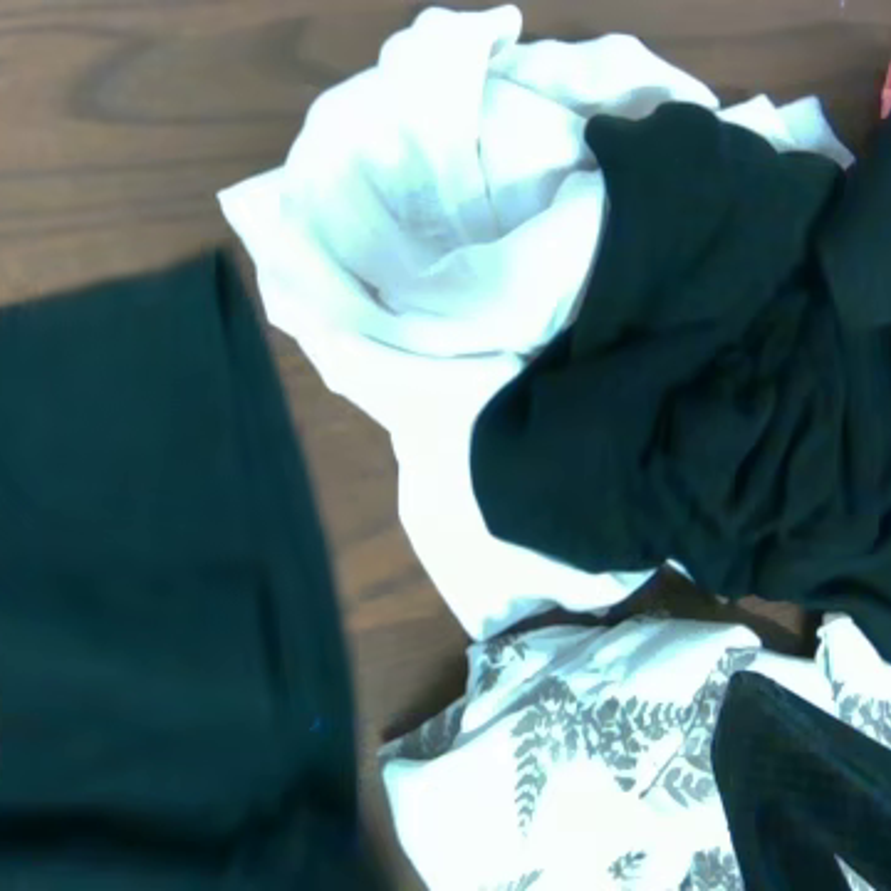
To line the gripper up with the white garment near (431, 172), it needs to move 0.03m right.
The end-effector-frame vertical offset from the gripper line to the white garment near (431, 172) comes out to 0.04m up.
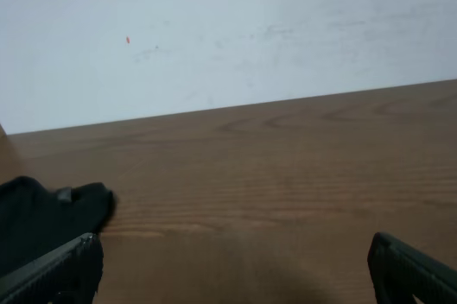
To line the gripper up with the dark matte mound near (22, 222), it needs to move 0.25m left.
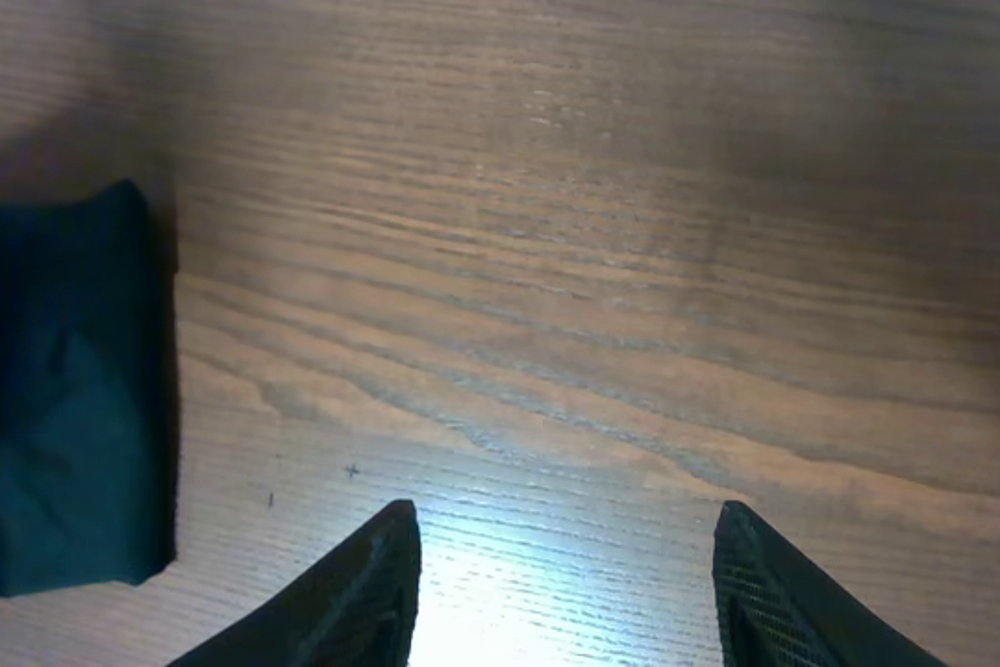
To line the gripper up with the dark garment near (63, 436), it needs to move 0.22m left.
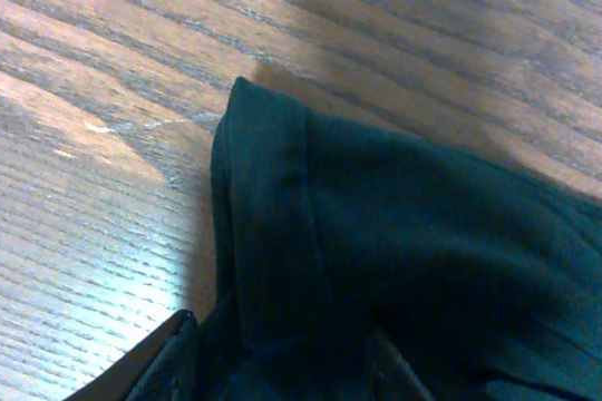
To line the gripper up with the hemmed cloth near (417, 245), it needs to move 0.04m right.
